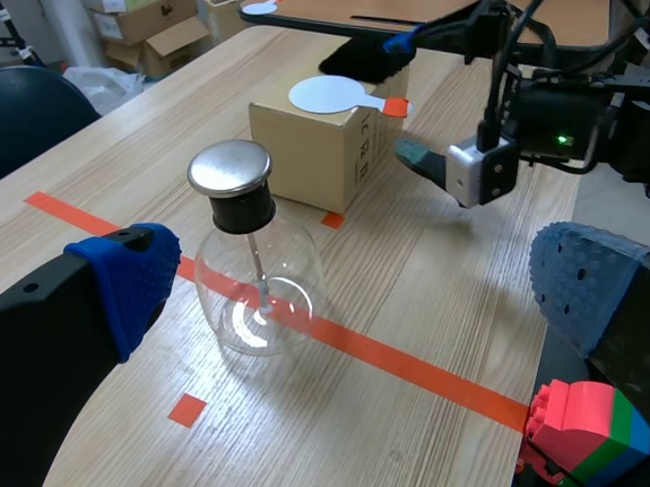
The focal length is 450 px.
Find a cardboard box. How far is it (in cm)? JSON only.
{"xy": [129, 28], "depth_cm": 201.2}
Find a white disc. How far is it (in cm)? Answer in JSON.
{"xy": [325, 94], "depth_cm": 40.7}
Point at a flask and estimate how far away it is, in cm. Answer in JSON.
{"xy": [260, 278], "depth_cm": 29.1}
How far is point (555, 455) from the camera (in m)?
0.273
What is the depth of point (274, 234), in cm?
28.6
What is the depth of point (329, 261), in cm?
39.9
